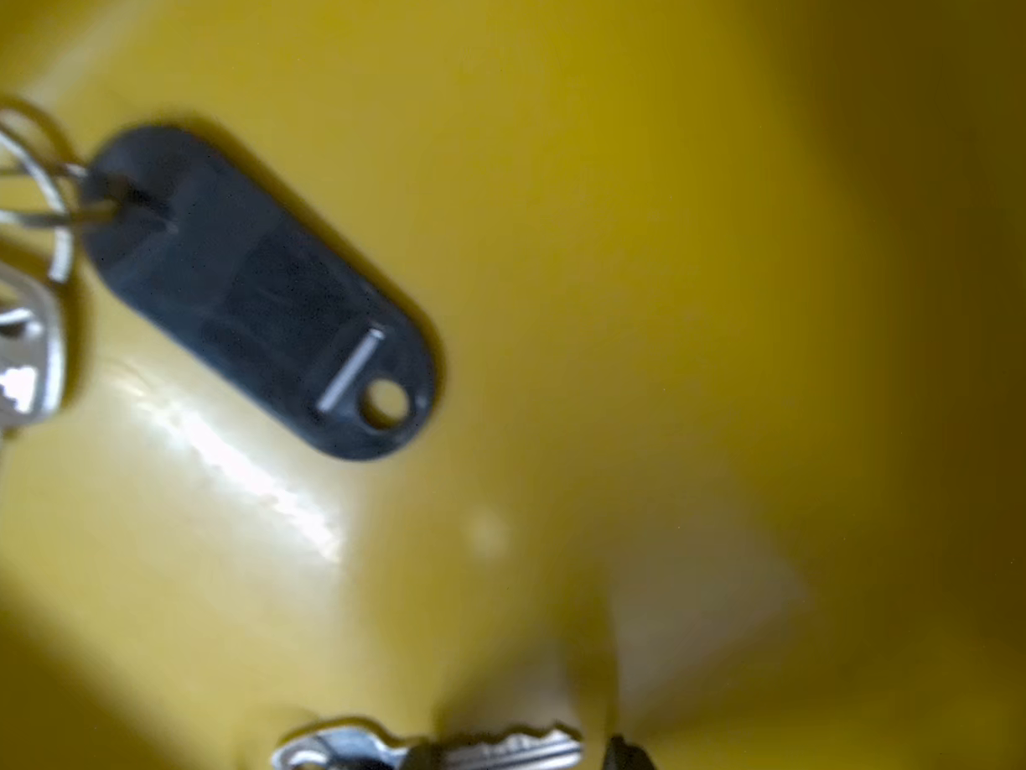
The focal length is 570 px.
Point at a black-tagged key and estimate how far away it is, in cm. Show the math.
Location: (201, 252)
Opposite edges: (202, 359), (308, 230)
Size in the image = √((308 - 202)² + (359 - 230)²) = 167 px
Real size ≈ 2.2 cm
Distance from the camera = focal length · real size / size in the image = 570 · 2.2 / 167 = 7.5 cm
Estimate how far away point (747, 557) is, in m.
0.094
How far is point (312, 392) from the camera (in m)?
0.079
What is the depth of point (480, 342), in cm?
8.0
